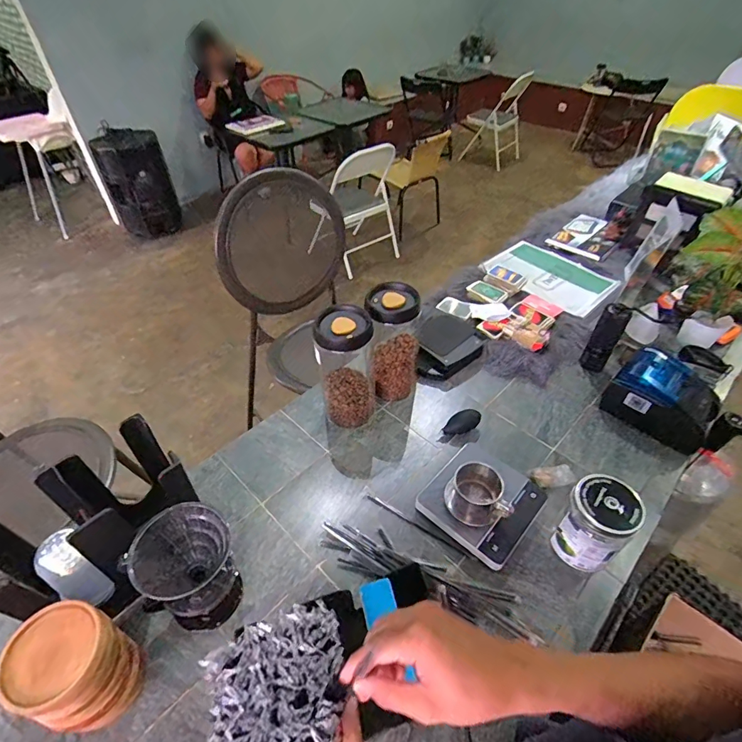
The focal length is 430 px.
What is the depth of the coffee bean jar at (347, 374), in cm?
78.0
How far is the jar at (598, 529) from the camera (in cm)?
62.1
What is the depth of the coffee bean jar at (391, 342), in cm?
82.8
